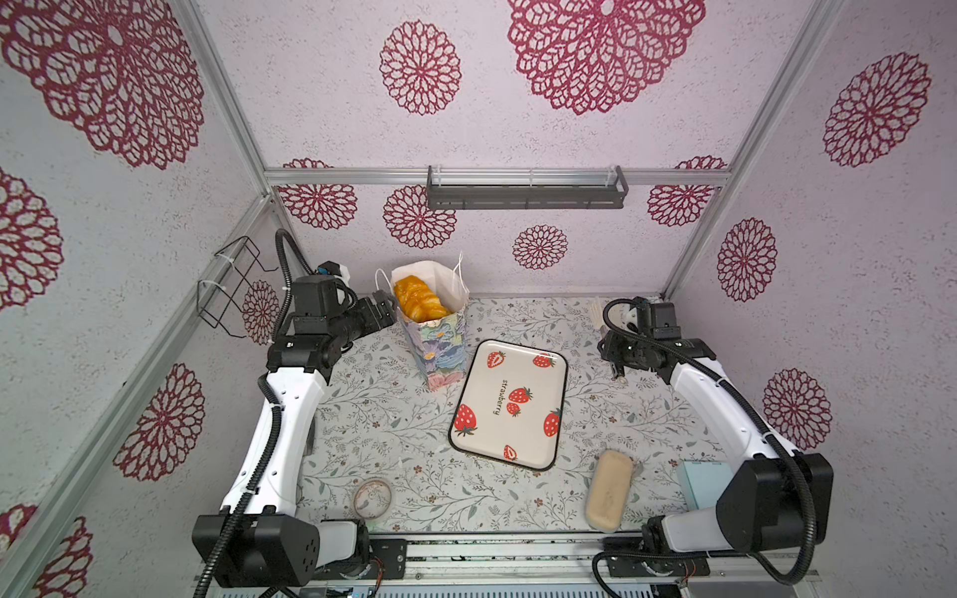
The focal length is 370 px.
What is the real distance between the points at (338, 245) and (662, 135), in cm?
92.3
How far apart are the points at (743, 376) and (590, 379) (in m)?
0.376
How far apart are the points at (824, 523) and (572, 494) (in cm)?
47.4
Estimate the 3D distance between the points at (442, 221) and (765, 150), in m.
0.809
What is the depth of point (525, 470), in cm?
87.6
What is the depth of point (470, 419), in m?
0.958
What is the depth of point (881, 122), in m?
0.621
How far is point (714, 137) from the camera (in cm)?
89.6
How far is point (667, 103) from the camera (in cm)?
83.5
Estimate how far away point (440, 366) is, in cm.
94.8
